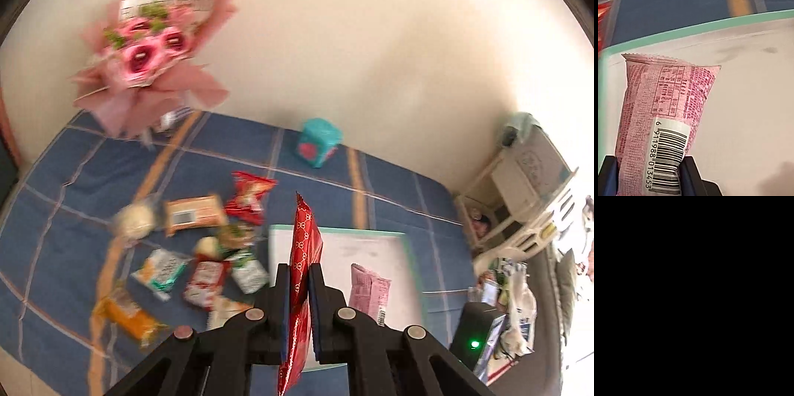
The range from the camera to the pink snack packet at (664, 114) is 4.3 inches.
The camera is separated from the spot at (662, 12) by 13.1 inches.
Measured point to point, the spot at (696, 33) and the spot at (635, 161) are 8.2 inches apart.
